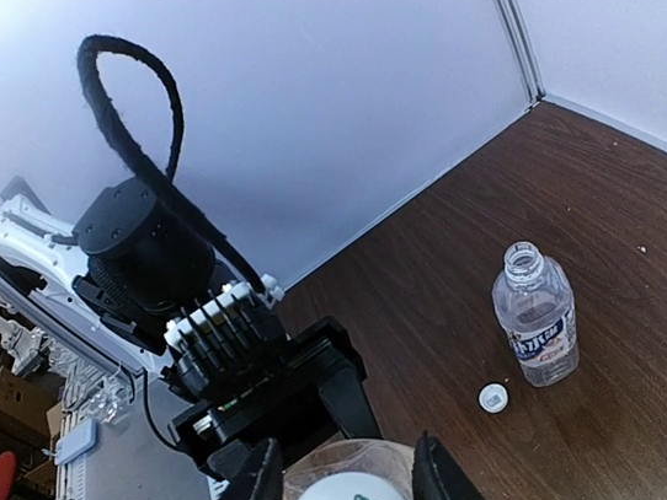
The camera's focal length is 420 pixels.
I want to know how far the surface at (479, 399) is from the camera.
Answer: It's about 42.3cm away.
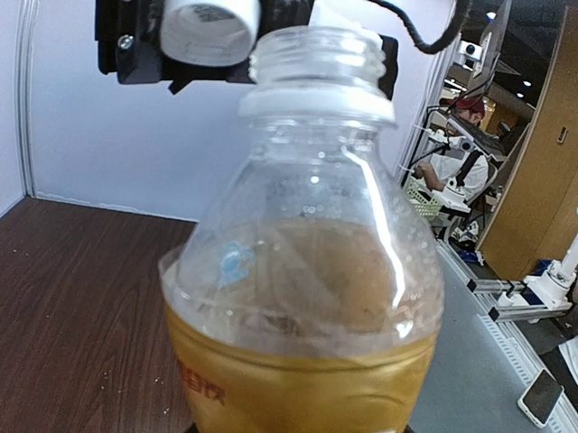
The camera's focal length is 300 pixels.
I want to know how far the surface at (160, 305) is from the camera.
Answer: It's about 45.7cm away.
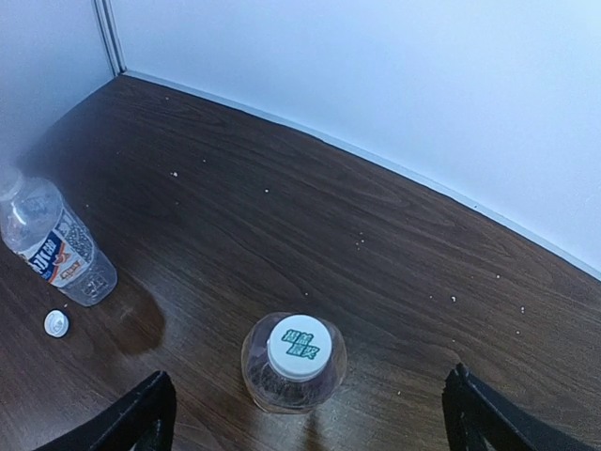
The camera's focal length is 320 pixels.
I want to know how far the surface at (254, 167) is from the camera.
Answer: It's about 44.9cm away.
